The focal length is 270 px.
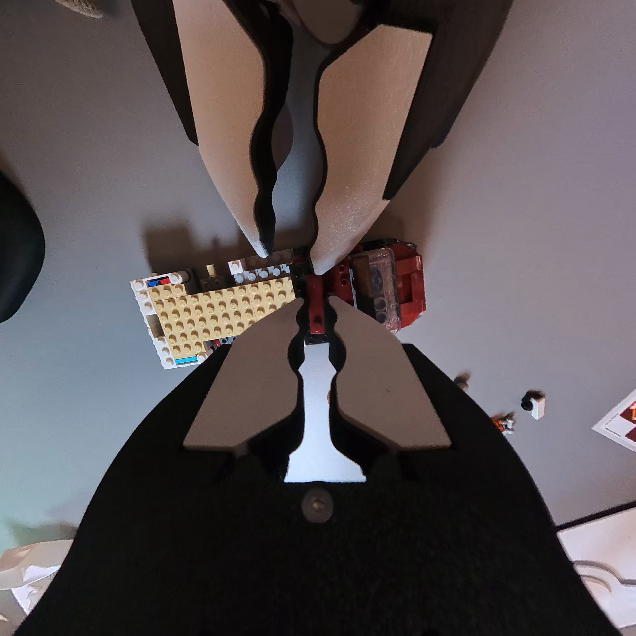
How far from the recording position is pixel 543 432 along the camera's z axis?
8.52 inches

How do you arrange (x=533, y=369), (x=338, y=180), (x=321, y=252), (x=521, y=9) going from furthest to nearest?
(x=533, y=369) > (x=521, y=9) > (x=321, y=252) > (x=338, y=180)

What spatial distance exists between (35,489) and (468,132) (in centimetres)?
48.2

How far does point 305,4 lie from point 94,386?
0.926 feet

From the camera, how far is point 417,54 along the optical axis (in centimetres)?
6.5

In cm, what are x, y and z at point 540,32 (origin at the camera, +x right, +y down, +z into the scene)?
(11.6, -14.9, 14.0)

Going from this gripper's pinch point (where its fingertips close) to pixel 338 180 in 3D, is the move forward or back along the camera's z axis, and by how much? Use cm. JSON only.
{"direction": "back", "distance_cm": 5.3}

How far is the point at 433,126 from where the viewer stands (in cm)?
7.4

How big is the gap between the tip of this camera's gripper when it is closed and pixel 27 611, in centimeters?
45.9

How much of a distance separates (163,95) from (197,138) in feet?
0.337

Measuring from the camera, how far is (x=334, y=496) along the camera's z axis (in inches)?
2.01

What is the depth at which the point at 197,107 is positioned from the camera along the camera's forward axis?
0.290 ft

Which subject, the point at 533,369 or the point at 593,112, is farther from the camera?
the point at 533,369

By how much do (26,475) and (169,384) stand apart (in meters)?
0.199

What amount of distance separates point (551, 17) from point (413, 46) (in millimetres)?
151

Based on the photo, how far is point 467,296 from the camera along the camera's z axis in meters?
0.185

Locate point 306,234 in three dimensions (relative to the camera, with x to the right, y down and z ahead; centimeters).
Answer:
(-0.8, -5.6, 17.8)

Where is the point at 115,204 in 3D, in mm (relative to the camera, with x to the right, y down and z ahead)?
(-136, -76, 179)

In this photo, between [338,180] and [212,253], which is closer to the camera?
[338,180]

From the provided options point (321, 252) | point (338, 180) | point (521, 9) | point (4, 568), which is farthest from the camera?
point (4, 568)

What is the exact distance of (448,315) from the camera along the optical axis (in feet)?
0.624

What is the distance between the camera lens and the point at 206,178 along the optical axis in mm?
171

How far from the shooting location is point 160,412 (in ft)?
0.234

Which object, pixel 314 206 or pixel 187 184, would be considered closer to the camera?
pixel 314 206

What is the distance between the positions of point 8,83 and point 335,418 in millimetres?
269

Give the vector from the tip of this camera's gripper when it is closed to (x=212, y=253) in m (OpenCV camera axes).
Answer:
(-0.074, -0.037, 0.042)

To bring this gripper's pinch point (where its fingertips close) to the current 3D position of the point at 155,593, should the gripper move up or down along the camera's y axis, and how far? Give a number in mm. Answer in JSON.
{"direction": "down", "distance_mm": 49}
